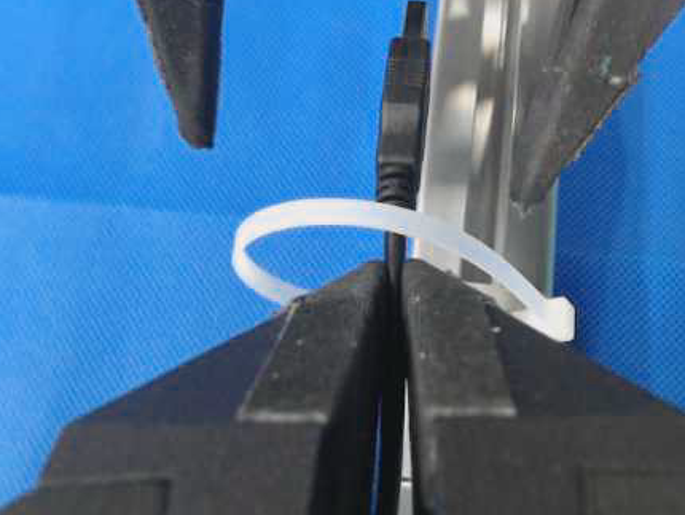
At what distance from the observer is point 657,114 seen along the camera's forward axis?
0.254 meters

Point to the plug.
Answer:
(403,109)

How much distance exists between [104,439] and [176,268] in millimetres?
173

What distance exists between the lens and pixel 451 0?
23.7cm

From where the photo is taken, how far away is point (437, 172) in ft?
0.717

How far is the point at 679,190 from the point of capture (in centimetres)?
24.5

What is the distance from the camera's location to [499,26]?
23.6 cm

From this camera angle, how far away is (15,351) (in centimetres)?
24.1

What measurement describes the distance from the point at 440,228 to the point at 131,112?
0.412 ft

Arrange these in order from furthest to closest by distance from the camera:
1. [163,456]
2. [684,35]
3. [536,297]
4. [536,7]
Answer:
[684,35] → [536,7] → [536,297] → [163,456]

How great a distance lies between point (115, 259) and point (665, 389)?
0.130m

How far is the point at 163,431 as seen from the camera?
77 millimetres

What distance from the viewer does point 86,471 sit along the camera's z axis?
0.236ft

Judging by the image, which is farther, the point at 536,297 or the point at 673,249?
the point at 673,249

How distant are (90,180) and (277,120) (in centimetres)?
4.9

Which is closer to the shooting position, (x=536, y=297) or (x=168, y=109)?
(x=536, y=297)

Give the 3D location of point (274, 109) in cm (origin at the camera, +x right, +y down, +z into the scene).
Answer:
(-1.7, -3.7, 26.3)

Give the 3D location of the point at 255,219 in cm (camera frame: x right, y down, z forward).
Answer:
(-1.4, -0.6, 16.4)
